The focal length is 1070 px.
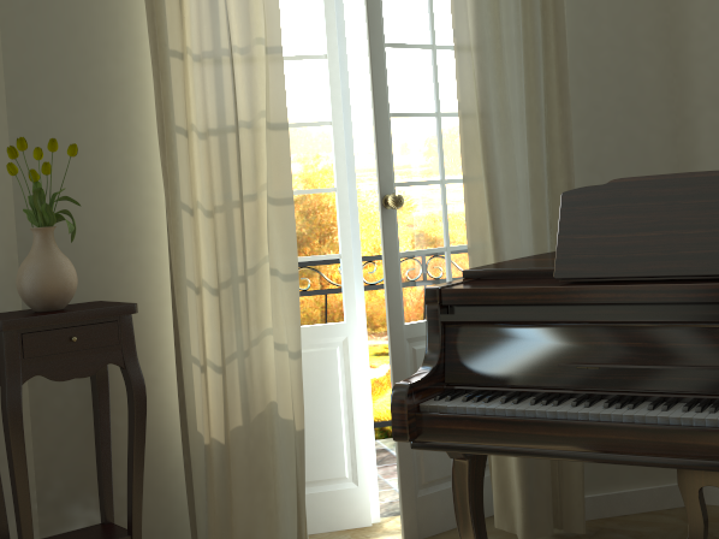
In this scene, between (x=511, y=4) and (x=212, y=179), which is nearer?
(x=212, y=179)

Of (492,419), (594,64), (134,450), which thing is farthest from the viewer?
(594,64)

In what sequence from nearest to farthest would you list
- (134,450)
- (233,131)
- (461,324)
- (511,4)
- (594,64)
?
(461,324)
(134,450)
(233,131)
(511,4)
(594,64)

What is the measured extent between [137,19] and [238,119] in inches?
22.3

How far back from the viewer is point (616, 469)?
4684 mm

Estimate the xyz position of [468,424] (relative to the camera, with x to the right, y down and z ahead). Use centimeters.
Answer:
(29, 42, 291)

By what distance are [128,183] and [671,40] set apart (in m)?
2.41

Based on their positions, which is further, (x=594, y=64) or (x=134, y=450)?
(x=594, y=64)

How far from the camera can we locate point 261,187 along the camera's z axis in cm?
414

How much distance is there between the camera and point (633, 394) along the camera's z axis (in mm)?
2877

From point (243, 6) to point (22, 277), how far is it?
4.30 feet

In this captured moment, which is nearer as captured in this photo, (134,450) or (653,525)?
(134,450)

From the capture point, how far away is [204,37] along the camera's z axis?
3966 mm

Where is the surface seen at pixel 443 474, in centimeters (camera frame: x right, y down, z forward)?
(35, 87, 459)

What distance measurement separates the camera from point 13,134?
13.1 ft

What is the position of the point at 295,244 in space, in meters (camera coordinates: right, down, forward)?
(-0.25, -0.10, 4.10)

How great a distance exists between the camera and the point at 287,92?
4.56 meters

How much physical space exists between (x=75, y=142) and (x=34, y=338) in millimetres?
882

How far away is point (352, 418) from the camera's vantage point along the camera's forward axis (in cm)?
469

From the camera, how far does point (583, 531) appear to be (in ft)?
14.4

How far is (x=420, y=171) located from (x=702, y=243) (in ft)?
5.96

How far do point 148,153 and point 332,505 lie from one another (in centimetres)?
173

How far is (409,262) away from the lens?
4483mm
